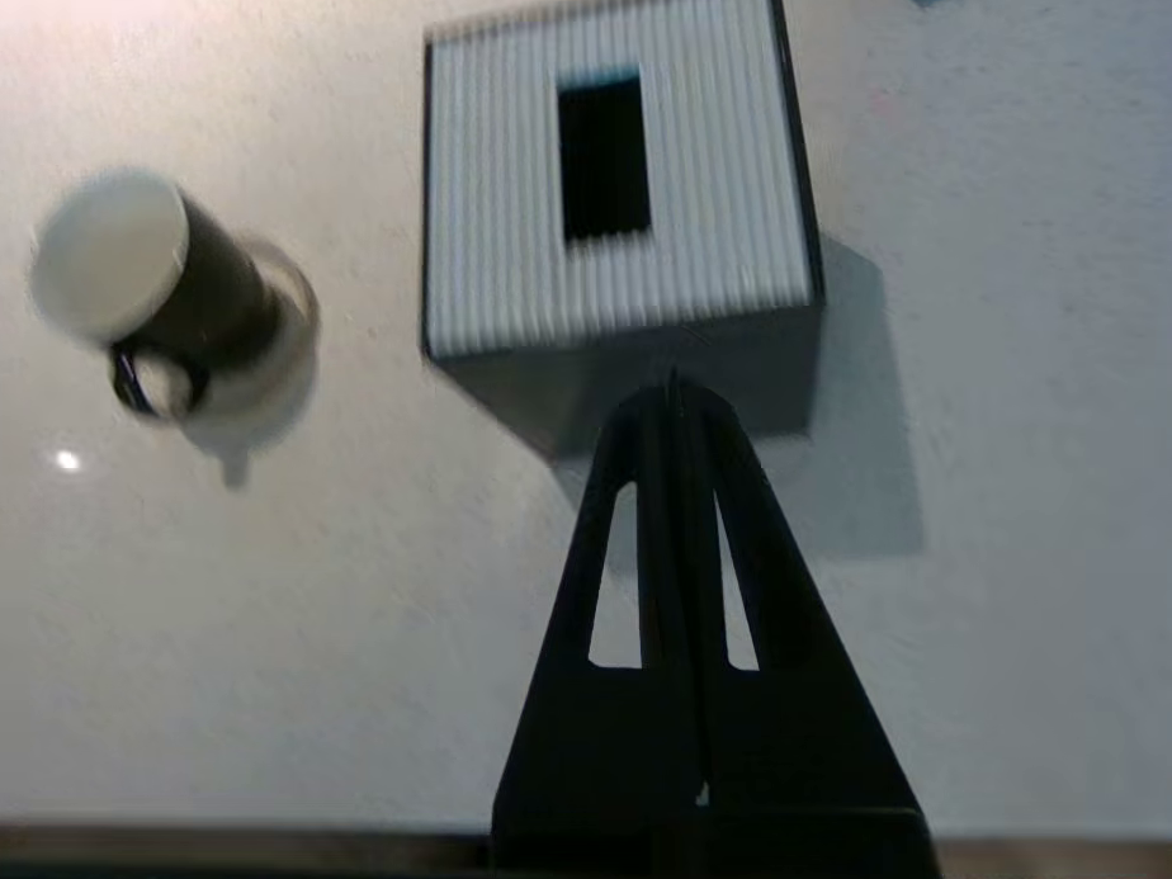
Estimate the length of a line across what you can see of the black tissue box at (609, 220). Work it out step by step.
True span ≈ 12.8 cm
Opposite edges: (425, 241), (811, 199)
Span in pixels = sqrt((811 - 425)^2 + (241 - 199)^2) = 388 px
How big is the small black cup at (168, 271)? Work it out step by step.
True span ≈ 8.1 cm
Opposite edges: (89, 342), (219, 227)
Span in pixels = sqrt((219 - 89)^2 + (342 - 227)^2) = 174 px
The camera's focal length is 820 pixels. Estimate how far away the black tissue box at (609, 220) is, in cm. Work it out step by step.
Distance from the camera = focal length * true span / span in pixels = 820 * 12.8 / 388 = 27.1 cm
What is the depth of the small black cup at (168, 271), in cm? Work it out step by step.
Distance from the camera = focal length * true span / span in pixels = 820 * 8.1 / 174 = 38.2 cm
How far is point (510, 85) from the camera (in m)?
0.29
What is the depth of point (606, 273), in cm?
26.0
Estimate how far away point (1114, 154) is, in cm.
38.9
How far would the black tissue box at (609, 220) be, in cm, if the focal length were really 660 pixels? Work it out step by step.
Distance from the camera = focal length * true span / span in pixels = 660 * 12.8 / 388 = 21.8 cm
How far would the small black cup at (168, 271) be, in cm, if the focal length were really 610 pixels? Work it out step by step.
Distance from the camera = focal length * true span / span in pixels = 610 * 8.1 / 174 = 28.4 cm
